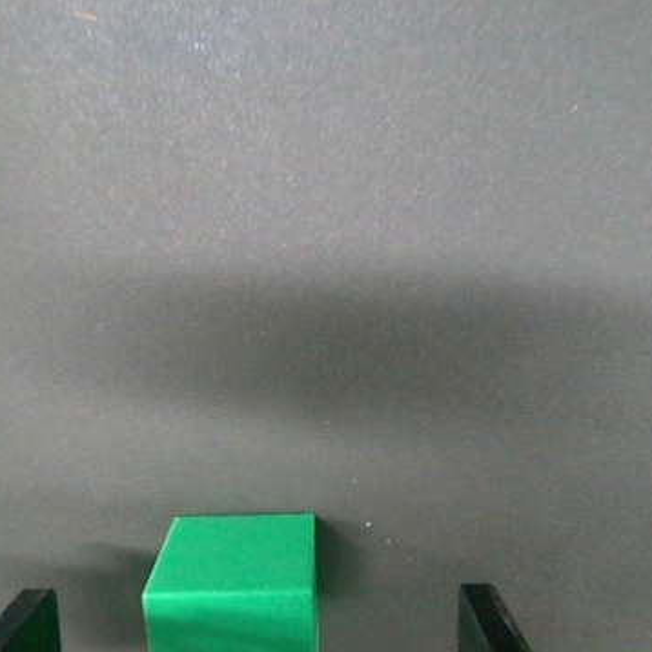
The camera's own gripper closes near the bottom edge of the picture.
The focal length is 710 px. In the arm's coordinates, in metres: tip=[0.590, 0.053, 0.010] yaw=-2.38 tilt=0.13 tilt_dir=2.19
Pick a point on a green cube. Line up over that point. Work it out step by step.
Green cube: pixel (230, 596)
Spot straight below the gripper: (261, 635)
Gap right in the image ≈ -0.005 m
Gap up in the image ≈ 0.019 m
Image right, in the arm's axes = (cos(yaw), sin(yaw)) = (cos(-2.38), sin(-2.38)) = (-0.724, -0.690)
Image up, in the arm's axes = (-sin(yaw), cos(yaw)) = (0.690, -0.724)
Move = gap right × image right + gap up × image up = -0.005 × (-0.724, -0.690) + 0.019 × (0.690, -0.724) = (0.017, -0.010) m
Goal = tip + move = (0.590, 0.053) + (0.017, -0.010) = (0.607, 0.043) m
Distance to move = √(0.017² + (-0.010)²) = 0.01972 m
Already lined up (within 0.02 m)? 0.01972 < 0.02, so yes
